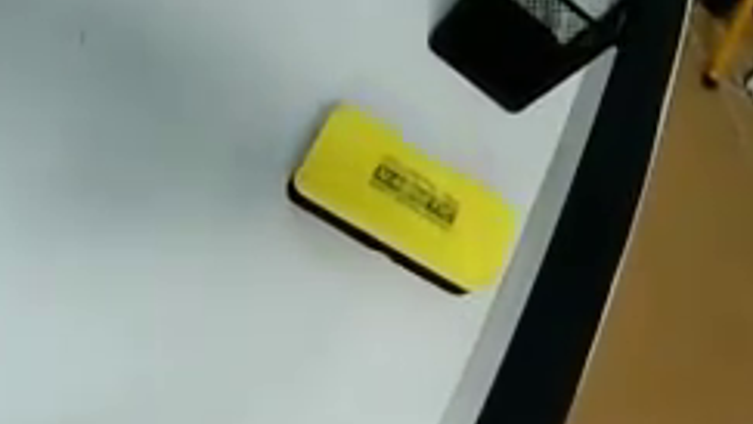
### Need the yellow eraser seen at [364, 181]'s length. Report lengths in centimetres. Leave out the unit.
11

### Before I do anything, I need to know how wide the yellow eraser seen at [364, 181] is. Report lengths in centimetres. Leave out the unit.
5

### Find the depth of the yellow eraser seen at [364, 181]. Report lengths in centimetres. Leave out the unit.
31

